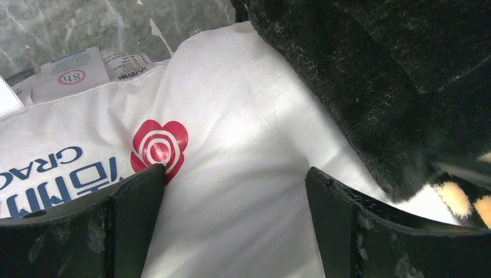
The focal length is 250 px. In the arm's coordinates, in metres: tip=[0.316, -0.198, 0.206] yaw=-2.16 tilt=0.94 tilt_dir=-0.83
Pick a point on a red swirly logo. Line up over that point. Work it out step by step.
Red swirly logo: at (160, 145)
Where the gripper would land: (234, 169)
Error right in the image ~ -0.043 m
Error up in the image ~ 0.014 m
Image right, in the arm's axes = (cos(yaw), sin(yaw)) = (cos(-2.16), sin(-2.16)) = (-0.556, -0.831)
Image up, in the arm's axes = (-sin(yaw), cos(yaw)) = (0.831, -0.556)
Move = error right * image right + error up * image up = -0.043 * (-0.556, -0.831) + 0.014 * (0.831, -0.556) = (0.036, 0.028) m
New position = tip + move = (0.316, -0.198) + (0.036, 0.028) = (0.352, -0.170) m
Distance to move = sqrt(0.036**2 + 0.028**2) = 0.046 m
Lined up already (within 0.02 m)? 0.046 >= 0.02, so no
